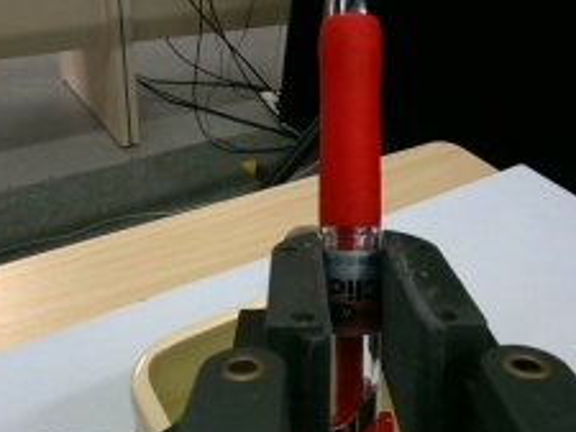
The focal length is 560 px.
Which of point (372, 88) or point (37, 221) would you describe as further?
point (37, 221)

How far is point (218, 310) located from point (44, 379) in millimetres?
109

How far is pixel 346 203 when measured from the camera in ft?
0.293

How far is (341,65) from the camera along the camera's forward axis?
9.1cm

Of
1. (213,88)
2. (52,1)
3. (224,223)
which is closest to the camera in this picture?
(224,223)

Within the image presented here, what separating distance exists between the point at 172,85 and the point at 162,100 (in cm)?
12.5

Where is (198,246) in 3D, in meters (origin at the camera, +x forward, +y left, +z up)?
(0.441, 0.070, -0.025)

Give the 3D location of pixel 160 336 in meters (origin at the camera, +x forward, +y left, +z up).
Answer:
(0.339, 0.078, -0.074)

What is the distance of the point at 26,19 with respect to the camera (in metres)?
1.430

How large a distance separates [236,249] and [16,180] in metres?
1.351

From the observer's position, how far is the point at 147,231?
1.471 feet

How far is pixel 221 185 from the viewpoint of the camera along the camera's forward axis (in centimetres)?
165.7

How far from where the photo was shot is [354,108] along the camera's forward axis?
90 millimetres

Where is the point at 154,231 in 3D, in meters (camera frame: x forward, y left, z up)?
(0.449, 0.107, -0.013)

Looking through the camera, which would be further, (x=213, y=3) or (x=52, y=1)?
(x=213, y=3)

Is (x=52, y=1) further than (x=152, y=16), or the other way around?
(x=152, y=16)

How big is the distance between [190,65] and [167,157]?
0.651 metres

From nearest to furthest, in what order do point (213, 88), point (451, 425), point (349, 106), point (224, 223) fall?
1. point (451, 425)
2. point (349, 106)
3. point (224, 223)
4. point (213, 88)

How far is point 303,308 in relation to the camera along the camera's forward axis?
73 mm

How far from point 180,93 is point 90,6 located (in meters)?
0.618

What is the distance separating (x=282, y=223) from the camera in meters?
0.475

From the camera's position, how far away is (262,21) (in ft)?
6.079

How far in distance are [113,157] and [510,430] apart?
176.8 cm
